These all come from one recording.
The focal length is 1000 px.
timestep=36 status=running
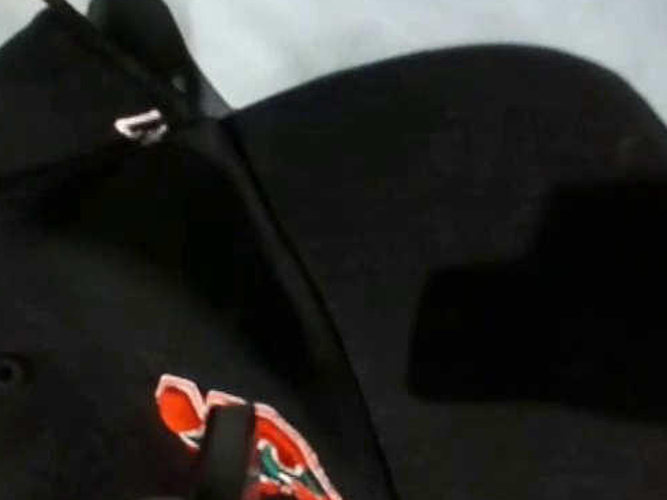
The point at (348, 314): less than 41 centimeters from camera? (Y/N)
Y
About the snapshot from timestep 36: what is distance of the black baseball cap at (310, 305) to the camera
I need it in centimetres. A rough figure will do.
20 centimeters from the camera.
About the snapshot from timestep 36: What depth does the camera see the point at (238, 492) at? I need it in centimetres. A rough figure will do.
Maybe 13 centimeters.
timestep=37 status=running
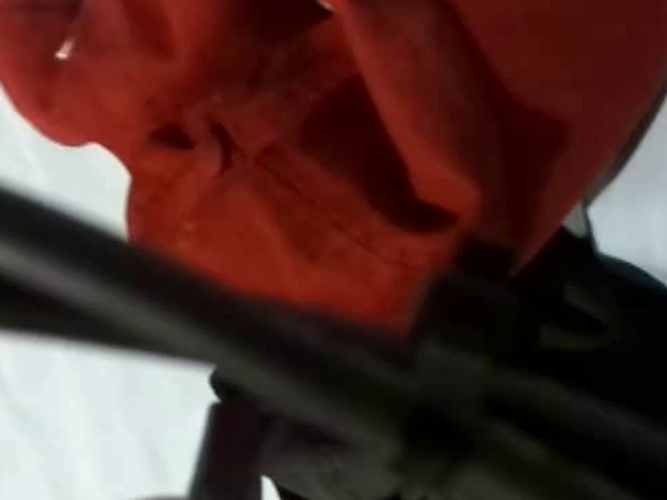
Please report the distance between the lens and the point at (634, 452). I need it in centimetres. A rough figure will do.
It's about 10 centimeters away.
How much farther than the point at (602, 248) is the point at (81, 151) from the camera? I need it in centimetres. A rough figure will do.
About 14 centimeters further away.
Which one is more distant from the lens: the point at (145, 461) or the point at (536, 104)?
The point at (145, 461), I'd say.
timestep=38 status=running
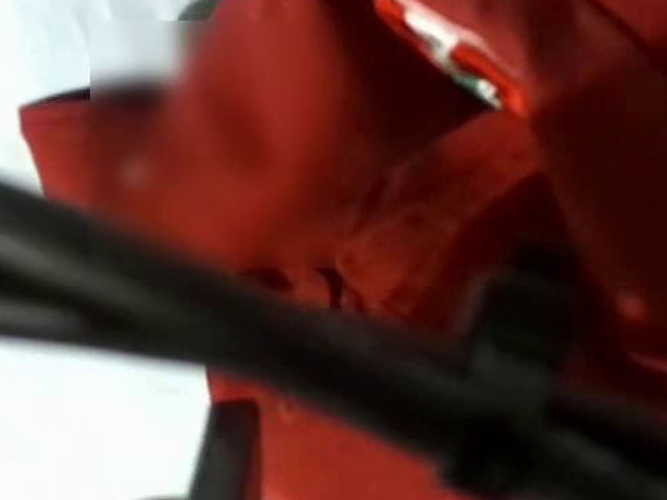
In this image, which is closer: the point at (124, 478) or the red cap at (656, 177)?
Pretty sure it's the red cap at (656, 177).
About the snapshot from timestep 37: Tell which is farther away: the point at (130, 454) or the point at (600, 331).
Probably the point at (130, 454).
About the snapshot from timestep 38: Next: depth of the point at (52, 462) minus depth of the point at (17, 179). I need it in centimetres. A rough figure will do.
Roughly 9 centimeters farther from the camera.
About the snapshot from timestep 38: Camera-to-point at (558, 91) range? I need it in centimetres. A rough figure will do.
14 centimeters.
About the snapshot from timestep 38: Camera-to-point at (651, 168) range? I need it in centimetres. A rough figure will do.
Close to 14 centimeters.
